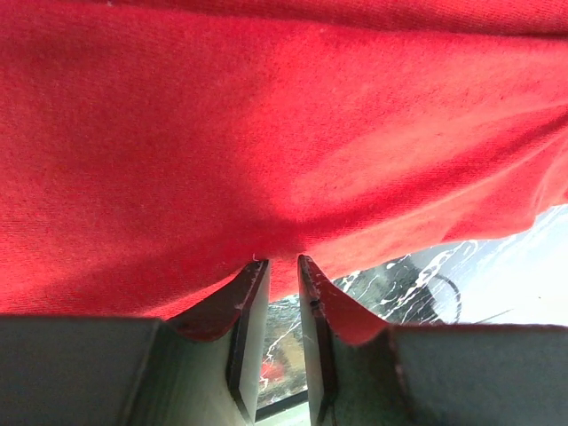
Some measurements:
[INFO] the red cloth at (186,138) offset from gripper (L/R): 2.4 centimetres left.
